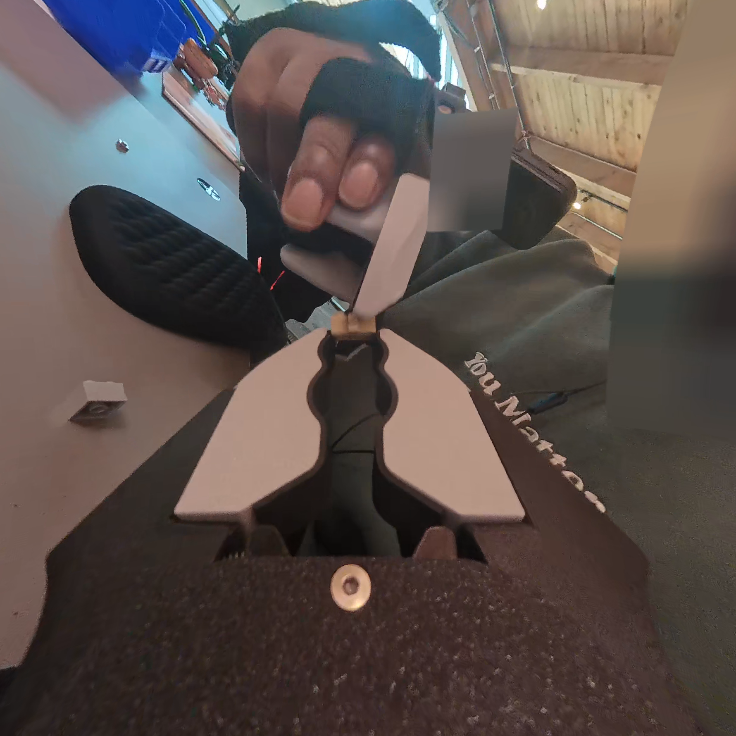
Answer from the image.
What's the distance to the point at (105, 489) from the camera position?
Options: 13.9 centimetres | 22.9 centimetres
13.9 centimetres
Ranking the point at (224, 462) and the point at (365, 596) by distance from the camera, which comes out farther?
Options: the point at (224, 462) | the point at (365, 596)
the point at (224, 462)
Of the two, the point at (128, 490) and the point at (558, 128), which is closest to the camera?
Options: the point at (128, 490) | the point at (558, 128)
the point at (128, 490)
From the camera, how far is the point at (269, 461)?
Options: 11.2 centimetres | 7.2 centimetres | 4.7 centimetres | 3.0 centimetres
7.2 centimetres
